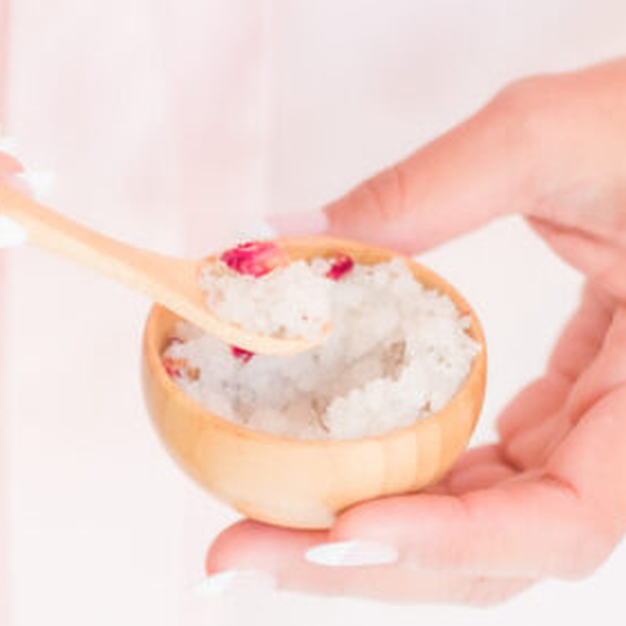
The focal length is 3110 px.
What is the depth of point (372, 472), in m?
0.58
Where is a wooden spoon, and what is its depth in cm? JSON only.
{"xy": [124, 262], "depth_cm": 58.1}
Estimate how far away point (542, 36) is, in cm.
66.1
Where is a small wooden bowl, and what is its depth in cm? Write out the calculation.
Location: (296, 461)
Opposite edges: (162, 439), (475, 416)
Span in the image = sqrt((475 - 162)^2 + (439 - 416)^2) = 314 px
Real span: about 5.9 cm
Depth = focal length * real span / span in the image = 3110 * 5.9 / 314 = 58.4 cm
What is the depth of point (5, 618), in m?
0.66
